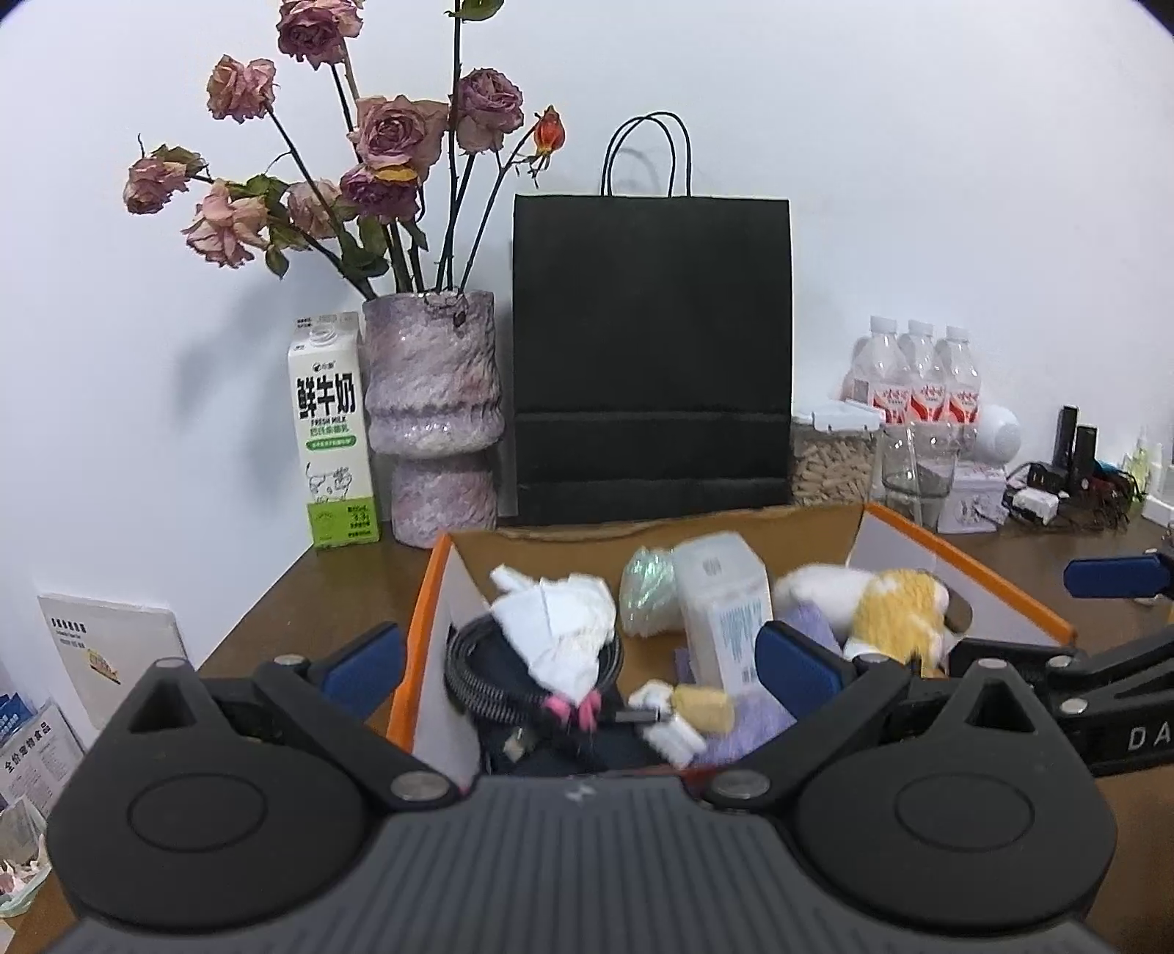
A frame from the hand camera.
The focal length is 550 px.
Operator: Sliding the camera sideways to centre the cardboard box at 870,538, which way should it move, left or right?
Robot: right
Operator: Is a rightward sweep from the image centre the one that risks meeting the cardboard box at 870,538?
Robot: yes
